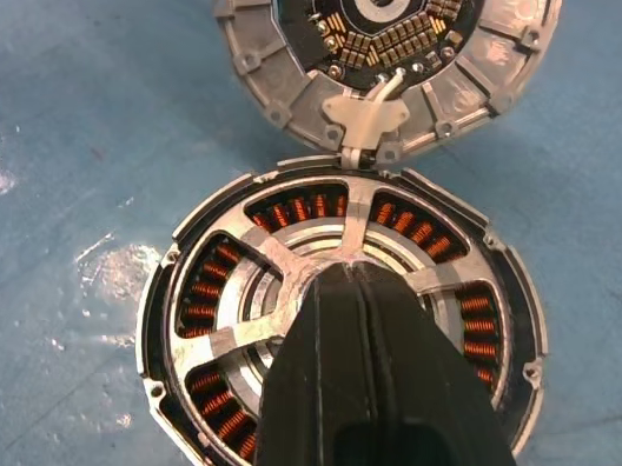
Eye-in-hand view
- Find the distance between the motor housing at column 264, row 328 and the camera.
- approx. 0.109 metres
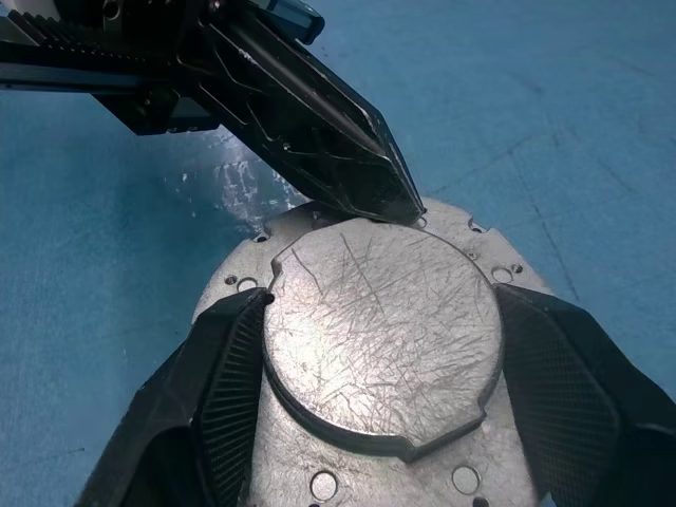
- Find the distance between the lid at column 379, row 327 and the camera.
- approx. 0.090 metres
